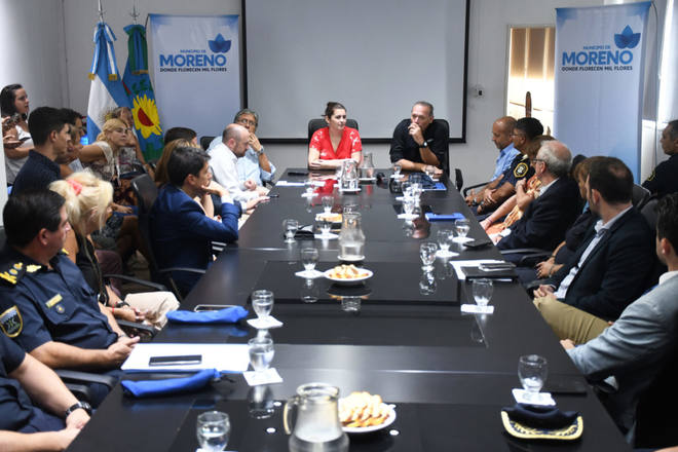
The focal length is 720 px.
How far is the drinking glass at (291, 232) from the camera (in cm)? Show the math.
Edges: (289, 218), (292, 243)
Actual size ≈ 11.8 cm
Size in pixels = √((292 - 289)² + (243 - 218)²) = 25 px
Distance from the camera = focal length × actual size / size in pixels = 720 × 11.8 / 25 = 339.8 cm
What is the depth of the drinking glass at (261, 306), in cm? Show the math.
Edges: (262, 289), (262, 320)
Actual size ≈ 9.4 cm
Size in pixels = 320 - 289 = 31 px
Distance from the camera = focal length × actual size / size in pixels = 720 × 9.4 / 31 = 218.3 cm
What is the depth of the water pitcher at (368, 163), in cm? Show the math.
Edges: (365, 152), (367, 178)
Actual size ≈ 20.9 cm
Size in pixels = √((367 - 365)² + (178 - 152)²) = 26 px
Distance from the camera = focal length × actual size / size in pixels = 720 × 20.9 / 26 = 578.8 cm
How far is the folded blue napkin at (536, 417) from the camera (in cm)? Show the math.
Edges: (502, 410), (577, 416)
Actual size ≈ 16.5 cm
Size in pixels = √((577 - 502)² + (416 - 410)²) = 75 px
Distance from the camera = focal length × actual size / size in pixels = 720 × 16.5 / 75 = 158.4 cm
